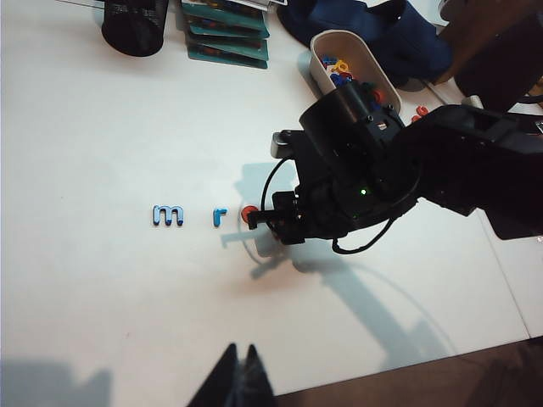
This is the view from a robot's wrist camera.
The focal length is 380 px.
### Who's farther from the camera here, the spot at (261, 387) or the spot at (97, 91)?
spot at (97, 91)

### Who's farther from the camera here, the spot at (423, 242) or the spot at (88, 206)?
spot at (423, 242)

### I'm wondering how far the spot at (133, 147) is from the spot at (261, 387). Measure in m.
0.455

### depth of the spot at (133, 147)
Measure in m.
0.485

### Estimate depth: the spot at (210, 270). Measure in m.
0.450

### What is the true 3D distance from the spot at (423, 242) to the spot at (88, 206) in m?
0.467

### How far does the camera sit from the spot at (148, 247) in m?
0.435

